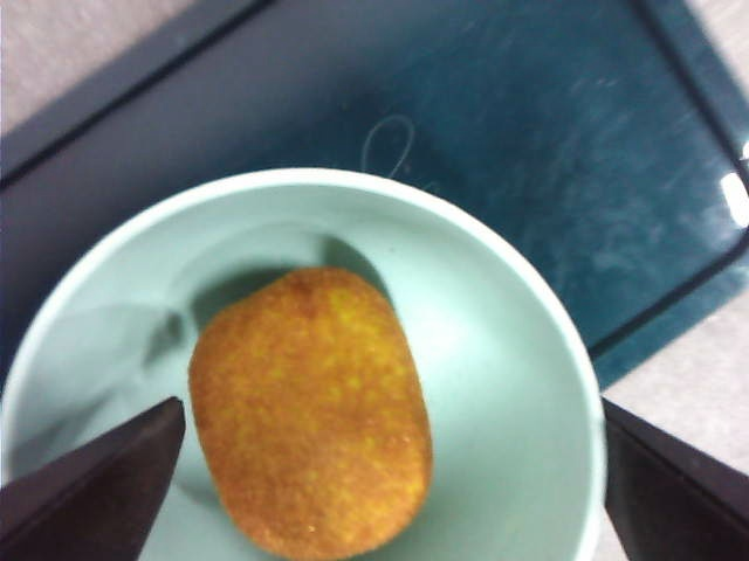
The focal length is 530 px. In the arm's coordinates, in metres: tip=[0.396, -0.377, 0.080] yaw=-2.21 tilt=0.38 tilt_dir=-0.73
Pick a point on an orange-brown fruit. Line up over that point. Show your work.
Orange-brown fruit: at (311, 410)
Going straight down, the gripper lands at: (387, 408)
Offset right in the picture ≈ -0.017 m
Offset up in the picture ≈ 0.001 m
Picture right, in the arm's axes = (cos(yaw), sin(yaw)) = (cos(-2.21), sin(-2.21)) = (-0.597, -0.803)
Picture up, in the arm's axes = (-sin(yaw), cos(yaw)) = (0.803, -0.597)
Move = offset right × picture right + offset up × picture up = -0.017 × (-0.597, -0.803) + 0.001 × (0.803, -0.597) = (0.011, 0.013) m
New position = tip + move = (0.396, -0.377) + (0.011, 0.013) = (0.407, -0.364) m
Distance to move = √(0.011² + 0.013²) = 0.017 m
Lined up already (within 0.02 m)? 0.017 < 0.02, so yes
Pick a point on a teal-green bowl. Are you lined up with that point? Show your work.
Teal-green bowl: at (514, 340)
Going straight down, the gripper lands at: (387, 408)
Offset right in the picture ≈ 0.032 m
Offset up in the picture ≈ 0.015 m
Picture right, in the arm's axes = (cos(yaw), sin(yaw)) = (cos(-2.21), sin(-2.21)) = (-0.597, -0.803)
Picture up, in the arm's axes = (-sin(yaw), cos(yaw)) = (0.803, -0.597)
Move = offset right × picture right + offset up × picture up = 0.032 × (-0.597, -0.803) + 0.015 × (0.803, -0.597) = (-0.007, -0.035) m
New position = tip + move = (0.396, -0.377) + (-0.007, -0.035) = (0.389, -0.412) m
Distance to move = √((-0.007)² + (-0.035)²) = 0.036 m
Lined up (within 0.02 m)? 0.036 ≥ 0.02, so no
